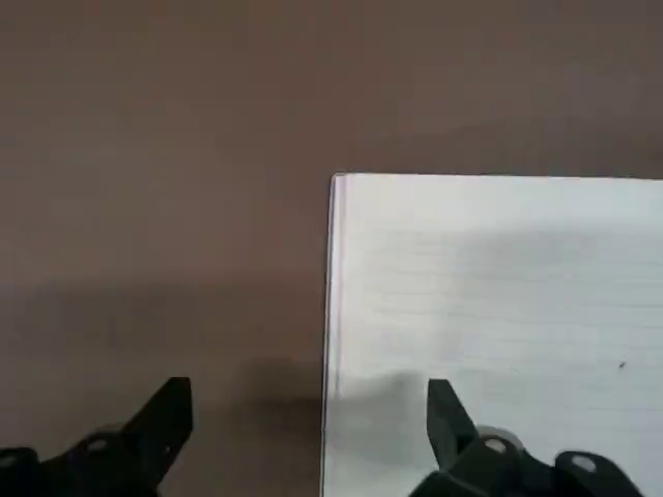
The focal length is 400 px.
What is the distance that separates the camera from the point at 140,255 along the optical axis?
17.8 cm

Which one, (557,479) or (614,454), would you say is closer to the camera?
(557,479)

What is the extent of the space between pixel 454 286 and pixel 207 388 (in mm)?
117

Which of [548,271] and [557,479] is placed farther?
[548,271]

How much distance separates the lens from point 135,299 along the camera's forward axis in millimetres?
179

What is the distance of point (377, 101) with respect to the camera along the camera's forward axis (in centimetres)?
17.2

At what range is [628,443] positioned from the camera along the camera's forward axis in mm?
167

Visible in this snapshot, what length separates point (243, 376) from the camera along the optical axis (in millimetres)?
178

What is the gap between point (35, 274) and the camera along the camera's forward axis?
179 mm

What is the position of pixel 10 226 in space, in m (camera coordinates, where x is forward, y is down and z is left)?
(0.179, -0.013, 0.145)

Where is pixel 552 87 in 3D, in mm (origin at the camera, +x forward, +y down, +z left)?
(169, -71, -93)

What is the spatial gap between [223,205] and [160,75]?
0.064m

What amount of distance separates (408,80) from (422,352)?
4.58 inches

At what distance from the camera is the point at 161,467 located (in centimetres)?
11.6

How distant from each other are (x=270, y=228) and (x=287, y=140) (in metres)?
0.039

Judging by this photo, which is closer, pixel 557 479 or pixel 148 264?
pixel 557 479

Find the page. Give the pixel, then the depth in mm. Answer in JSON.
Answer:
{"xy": [497, 310], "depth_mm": 168}

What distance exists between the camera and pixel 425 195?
16.8cm
